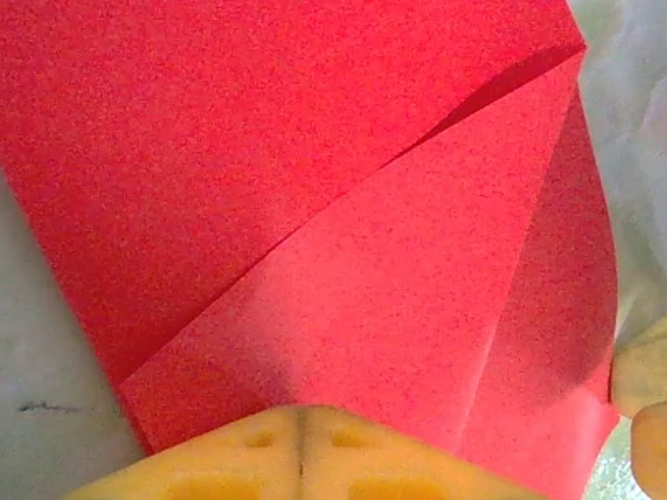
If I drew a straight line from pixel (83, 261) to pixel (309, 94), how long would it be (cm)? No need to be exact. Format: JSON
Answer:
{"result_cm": 4}
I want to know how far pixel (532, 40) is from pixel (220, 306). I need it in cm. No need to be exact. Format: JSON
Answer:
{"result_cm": 7}
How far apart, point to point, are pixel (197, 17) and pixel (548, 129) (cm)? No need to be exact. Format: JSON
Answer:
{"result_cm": 7}
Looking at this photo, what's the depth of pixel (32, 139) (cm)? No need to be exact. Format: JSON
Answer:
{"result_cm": 6}
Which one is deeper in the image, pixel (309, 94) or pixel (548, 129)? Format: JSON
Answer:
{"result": "pixel (548, 129)"}
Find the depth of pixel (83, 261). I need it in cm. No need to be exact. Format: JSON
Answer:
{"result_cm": 7}
